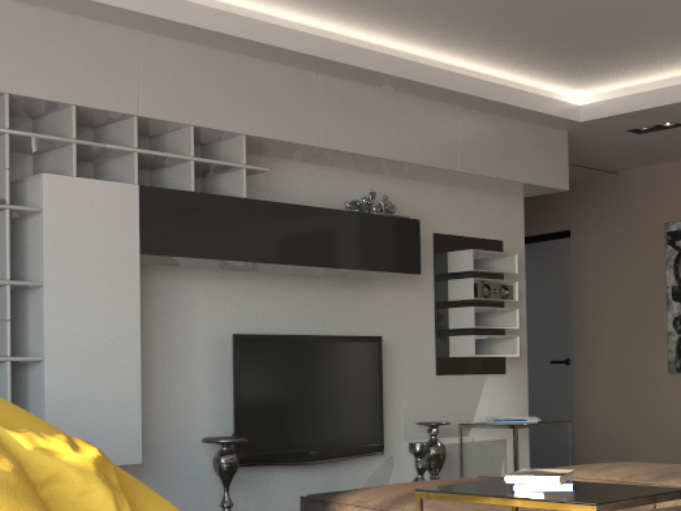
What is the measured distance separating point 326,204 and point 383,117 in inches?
23.5

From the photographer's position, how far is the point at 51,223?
16.4 ft

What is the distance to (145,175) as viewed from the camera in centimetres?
580

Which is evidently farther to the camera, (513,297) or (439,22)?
(513,297)

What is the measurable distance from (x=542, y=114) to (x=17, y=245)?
353 centimetres

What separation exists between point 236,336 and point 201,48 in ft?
4.79

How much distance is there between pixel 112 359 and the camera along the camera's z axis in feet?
16.9

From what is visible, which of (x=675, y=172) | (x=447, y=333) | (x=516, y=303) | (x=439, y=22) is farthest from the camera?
(x=675, y=172)

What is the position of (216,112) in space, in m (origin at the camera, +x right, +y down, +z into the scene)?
(-0.60, -0.69, 5.70)

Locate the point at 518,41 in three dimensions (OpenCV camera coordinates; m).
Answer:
(0.98, -1.16, 6.33)

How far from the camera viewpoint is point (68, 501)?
315 centimetres

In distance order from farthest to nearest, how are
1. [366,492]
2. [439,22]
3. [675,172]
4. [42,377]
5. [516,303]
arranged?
[675,172]
[516,303]
[439,22]
[42,377]
[366,492]

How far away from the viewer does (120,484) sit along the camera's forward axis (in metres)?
3.61

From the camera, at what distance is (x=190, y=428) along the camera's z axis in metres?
5.88

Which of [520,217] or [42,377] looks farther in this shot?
[520,217]

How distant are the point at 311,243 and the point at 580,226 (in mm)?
4243

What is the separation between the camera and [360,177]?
22.6 feet

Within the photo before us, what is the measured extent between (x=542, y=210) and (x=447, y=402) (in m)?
3.30

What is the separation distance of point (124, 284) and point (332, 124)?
1.61 meters

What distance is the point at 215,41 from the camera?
561cm

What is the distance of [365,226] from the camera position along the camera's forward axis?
6345 millimetres

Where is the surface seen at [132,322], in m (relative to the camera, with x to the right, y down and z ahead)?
(-0.95, 0.31, 5.24)

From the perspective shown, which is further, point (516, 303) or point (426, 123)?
point (516, 303)
